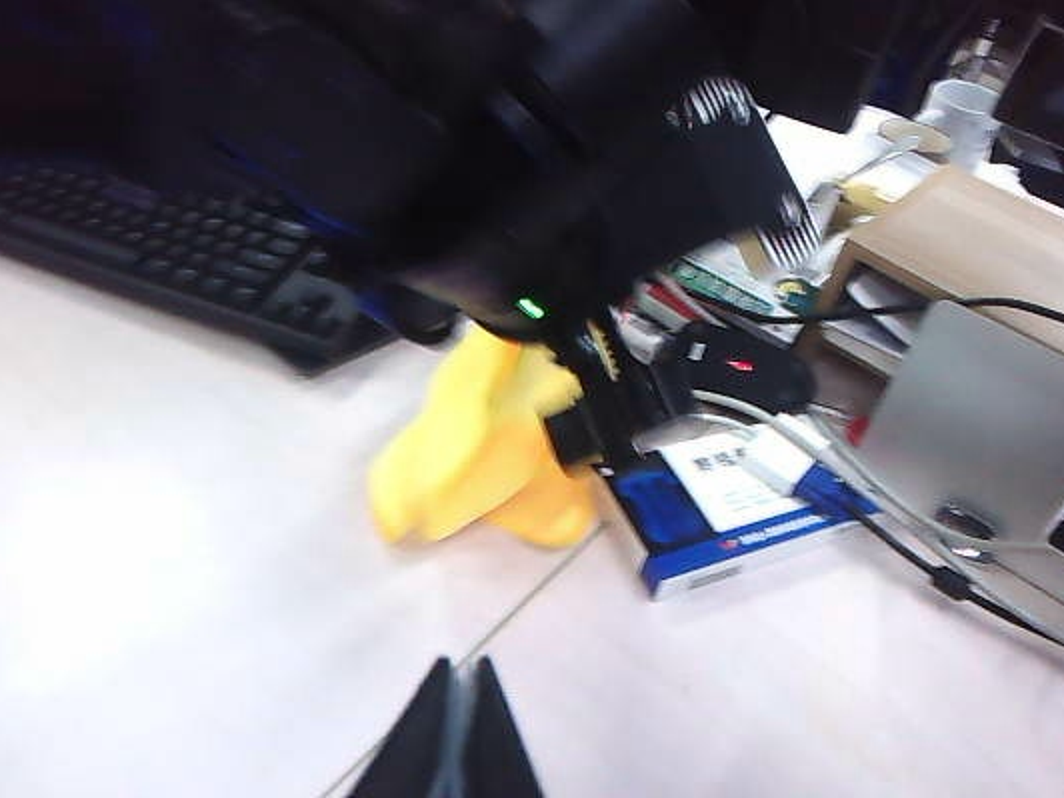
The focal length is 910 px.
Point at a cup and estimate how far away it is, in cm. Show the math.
Location: (959, 107)
Edges: (924, 107), (995, 136)
Span in pixels = sqrt((995 - 924)^2 + (136 - 107)^2) = 77 px
Actual span: about 8.2 cm
Depth = focal length * actual span / span in pixels = 910 * 8.2 / 77 = 96.9 cm
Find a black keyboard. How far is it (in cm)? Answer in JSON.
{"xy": [239, 267], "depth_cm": 68.7}
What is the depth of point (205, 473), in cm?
58.7
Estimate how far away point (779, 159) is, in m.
0.327
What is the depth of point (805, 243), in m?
0.335
